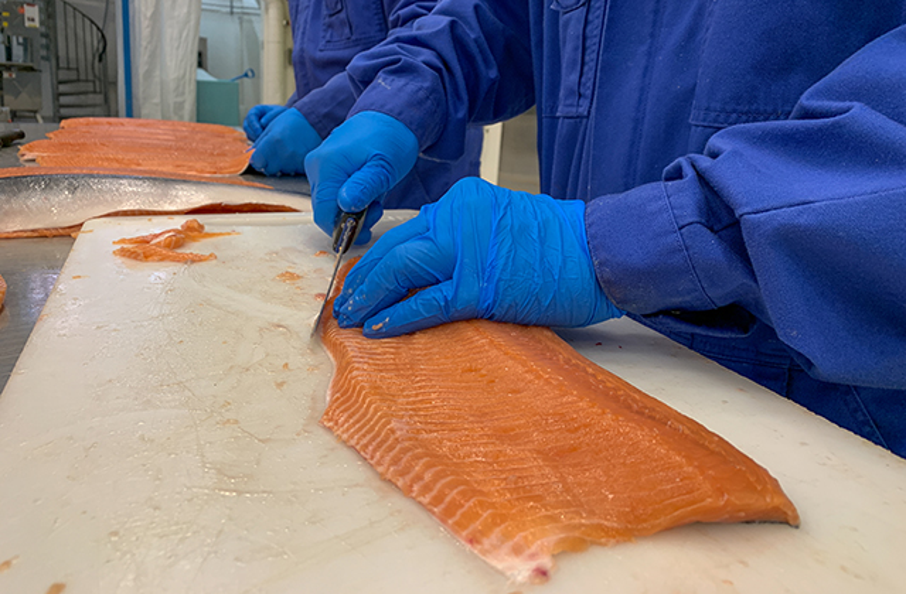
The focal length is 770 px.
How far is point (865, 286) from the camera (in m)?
0.468
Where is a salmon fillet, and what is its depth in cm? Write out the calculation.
Location: (532, 444)
Edges: (333, 385), (796, 521)
Size in pixels = sqrt((796 - 333)**2 + (521 - 385)**2) = 483 px
Real size ~ 27.4 cm
Depth = focal length * real size / size in pixels = 770 * 27.4 / 483 = 43.7 cm
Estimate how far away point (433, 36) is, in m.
0.821
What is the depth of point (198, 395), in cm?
48.3
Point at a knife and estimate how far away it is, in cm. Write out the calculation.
Location: (341, 248)
Edges: (312, 335), (354, 212)
Size in pixels = sqrt((354 - 312)**2 + (335 - 212)**2) = 130 px
Real size ~ 11.9 cm
Depth = focal length * real size / size in pixels = 770 * 11.9 / 130 = 70.5 cm
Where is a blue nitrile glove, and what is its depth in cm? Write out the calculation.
Location: (479, 266)
Edges: (346, 283), (586, 252)
Size in pixels = sqrt((586 - 346)**2 + (283 - 252)**2) = 242 px
Real size ~ 18.2 cm
Depth = focal length * real size / size in pixels = 770 * 18.2 / 242 = 57.9 cm
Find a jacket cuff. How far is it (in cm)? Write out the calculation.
Location: (643, 252)
Edges: (610, 195), (674, 309)
Size in pixels = sqrt((674 - 610)**2 + (309 - 195)**2) = 131 px
Real size ~ 9.3 cm
Depth = focal length * real size / size in pixels = 770 * 9.3 / 131 = 54.7 cm
